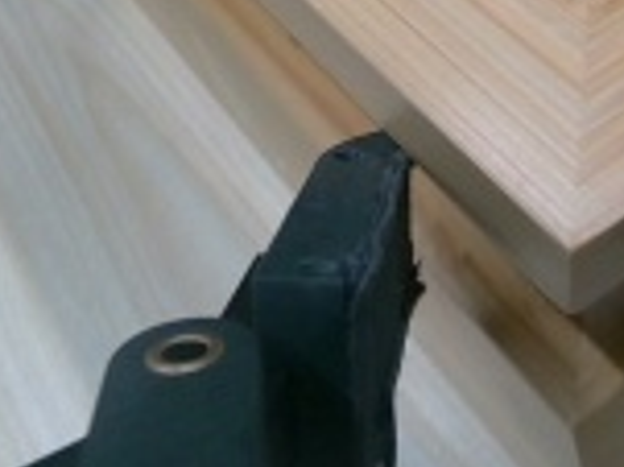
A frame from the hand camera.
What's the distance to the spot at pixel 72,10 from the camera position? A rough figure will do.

293 millimetres.

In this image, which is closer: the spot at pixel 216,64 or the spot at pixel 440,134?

The spot at pixel 440,134.

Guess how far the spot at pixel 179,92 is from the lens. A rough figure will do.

260 millimetres.

